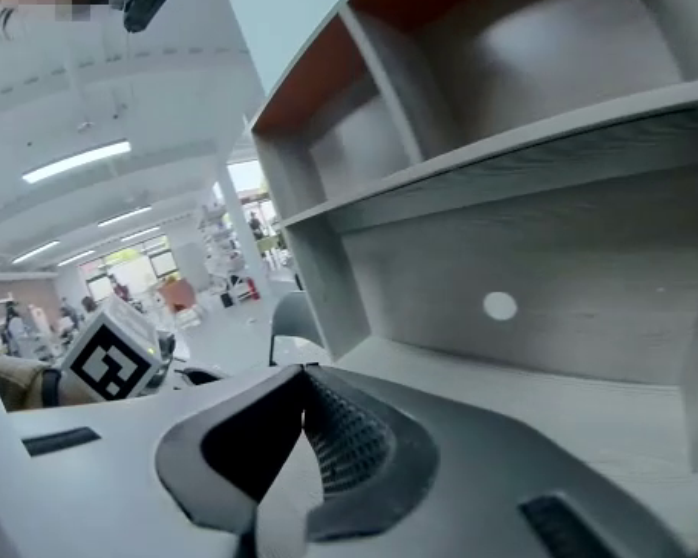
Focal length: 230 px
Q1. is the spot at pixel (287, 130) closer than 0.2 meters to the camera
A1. No.

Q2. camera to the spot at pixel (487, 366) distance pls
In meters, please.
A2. About 0.393 meters.

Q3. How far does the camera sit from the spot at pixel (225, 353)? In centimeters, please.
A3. Around 229.0 centimeters.

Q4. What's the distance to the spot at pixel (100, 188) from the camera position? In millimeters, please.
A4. About 2069 millimeters from the camera.

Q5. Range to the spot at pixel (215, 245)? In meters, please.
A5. 3.796 meters or so.

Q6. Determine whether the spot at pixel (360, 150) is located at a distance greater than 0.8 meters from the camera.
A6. No.

